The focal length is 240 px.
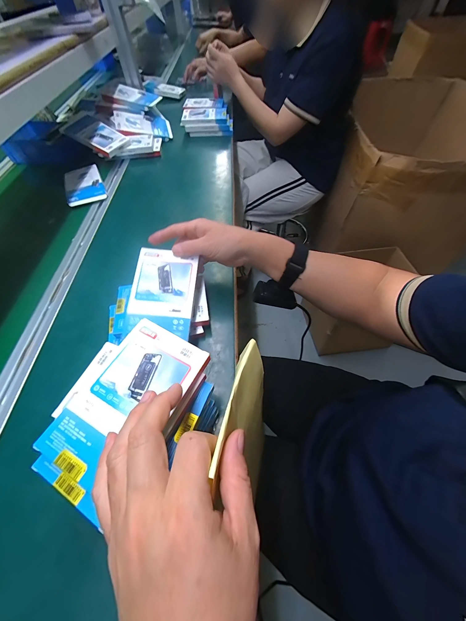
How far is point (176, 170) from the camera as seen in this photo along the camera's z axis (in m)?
0.699

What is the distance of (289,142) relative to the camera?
0.898 m

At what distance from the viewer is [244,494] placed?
0.146m

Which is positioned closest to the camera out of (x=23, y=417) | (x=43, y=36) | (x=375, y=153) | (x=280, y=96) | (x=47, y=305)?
(x=23, y=417)

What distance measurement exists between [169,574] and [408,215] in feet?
3.903

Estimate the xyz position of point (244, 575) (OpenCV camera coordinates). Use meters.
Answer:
(0.006, 0.133, 0.118)

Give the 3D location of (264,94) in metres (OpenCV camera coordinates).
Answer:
(0.126, -0.859, 0.933)

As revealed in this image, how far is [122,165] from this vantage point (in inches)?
25.53

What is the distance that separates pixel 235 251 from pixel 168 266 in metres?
0.101

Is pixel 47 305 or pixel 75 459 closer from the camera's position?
pixel 75 459

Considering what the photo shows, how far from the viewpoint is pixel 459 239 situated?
3.297 feet

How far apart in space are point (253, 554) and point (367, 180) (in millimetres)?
1033

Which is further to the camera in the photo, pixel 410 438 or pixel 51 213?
pixel 51 213

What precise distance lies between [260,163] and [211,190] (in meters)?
0.375

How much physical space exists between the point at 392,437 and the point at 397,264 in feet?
3.239

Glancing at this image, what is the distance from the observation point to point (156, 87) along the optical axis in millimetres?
877

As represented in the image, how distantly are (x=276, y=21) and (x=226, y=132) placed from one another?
0.469 metres

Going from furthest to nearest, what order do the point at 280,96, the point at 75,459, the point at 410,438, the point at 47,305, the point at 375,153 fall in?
the point at 280,96, the point at 375,153, the point at 47,305, the point at 410,438, the point at 75,459

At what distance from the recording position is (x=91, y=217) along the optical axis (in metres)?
0.530

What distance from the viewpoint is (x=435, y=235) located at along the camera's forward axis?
39.04 inches

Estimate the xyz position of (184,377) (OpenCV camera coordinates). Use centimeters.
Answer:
(-4.6, 6.3, 22.3)

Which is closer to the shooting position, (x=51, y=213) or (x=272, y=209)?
(x=51, y=213)

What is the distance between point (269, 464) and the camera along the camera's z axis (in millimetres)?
494
